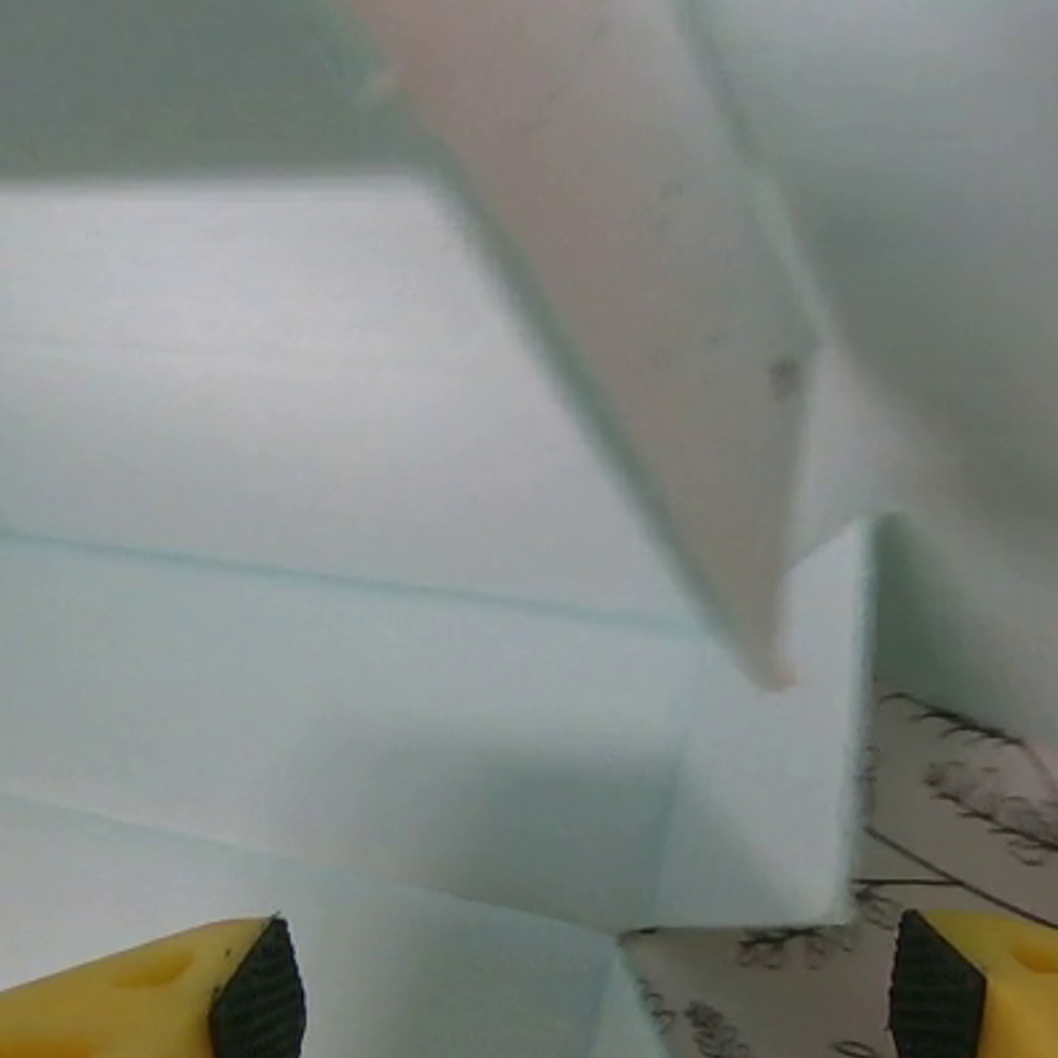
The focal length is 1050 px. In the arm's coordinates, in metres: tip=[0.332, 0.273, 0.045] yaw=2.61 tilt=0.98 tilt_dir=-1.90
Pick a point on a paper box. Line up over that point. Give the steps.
Paper box: at (166, 595)
Where the gripper would land: (672, 1002)
Offset right in the image: about -0.078 m
Offset up in the image: about 0.063 m
Image right, in the arm's axes = (cos(yaw), sin(yaw)) = (cos(2.61), sin(2.61)) = (-0.862, 0.507)
Image up, in the arm's axes = (-sin(yaw), cos(yaw)) = (-0.507, -0.862)
Move = offset right * image right + offset up * image up = -0.078 * (-0.862, 0.507) + 0.063 * (-0.507, -0.862) = (0.035, -0.094) m
Target = tip + move = (0.332, 0.273) + (0.035, -0.094) = (0.367, 0.179) m
Distance to move = sqrt(0.035^2 + (-0.094)^2) = 0.100 m
Already lined up (within 0.02 m)? 0.100 >= 0.02, so no
